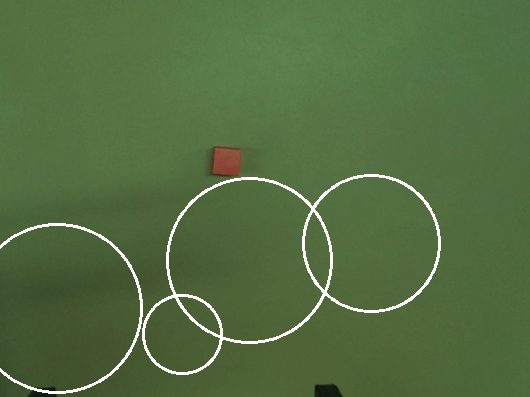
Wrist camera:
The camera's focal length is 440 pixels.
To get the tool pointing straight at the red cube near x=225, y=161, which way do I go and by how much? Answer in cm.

right: 2.7 cm, up: 10.9 cm

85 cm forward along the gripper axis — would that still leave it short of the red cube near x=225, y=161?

no

